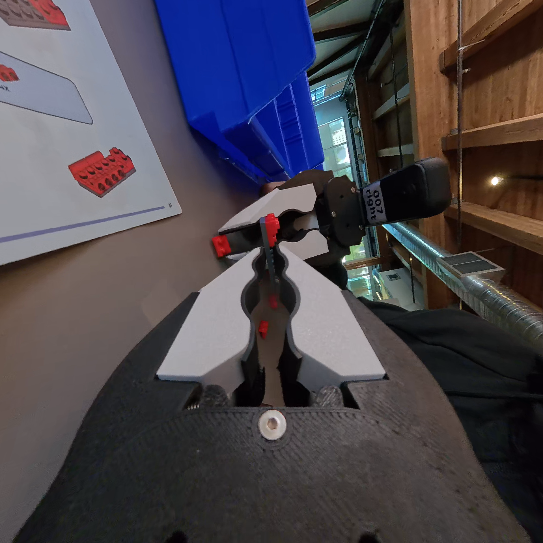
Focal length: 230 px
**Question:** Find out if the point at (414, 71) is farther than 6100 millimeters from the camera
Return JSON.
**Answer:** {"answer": false}

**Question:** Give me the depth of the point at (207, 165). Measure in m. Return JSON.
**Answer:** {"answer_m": 0.201}

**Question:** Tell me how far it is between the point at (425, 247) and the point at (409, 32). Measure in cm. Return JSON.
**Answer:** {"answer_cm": 348.2}

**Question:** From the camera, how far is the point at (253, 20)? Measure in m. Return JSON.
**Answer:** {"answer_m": 0.148}

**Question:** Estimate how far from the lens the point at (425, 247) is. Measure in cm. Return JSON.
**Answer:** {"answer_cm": 421.9}

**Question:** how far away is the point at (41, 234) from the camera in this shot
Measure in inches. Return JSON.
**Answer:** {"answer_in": 2.9}

